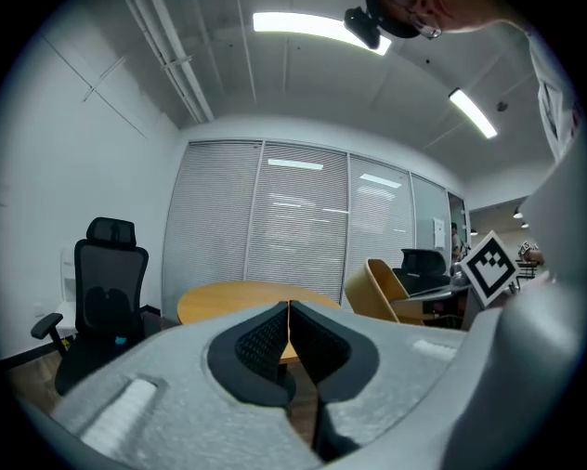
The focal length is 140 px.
The depth of the point at 202,230 is 1.43 m.
Going straight from the blinds at 294,229 to the point at 337,186 covers 0.76 m.
The scene depth at the blinds at 294,229 is 1.52 m.
Relative to the camera, the point at 189,245 sits at a depth of 1.40 m.
The distance from the camera to the point at 371,241 comes out to 1.60 m.
The distance from the point at 396,167 to the point at 245,277 is 2.55 m.
Straight-line distance, the point at 189,245 to the point at 177,135: 1.68 m.
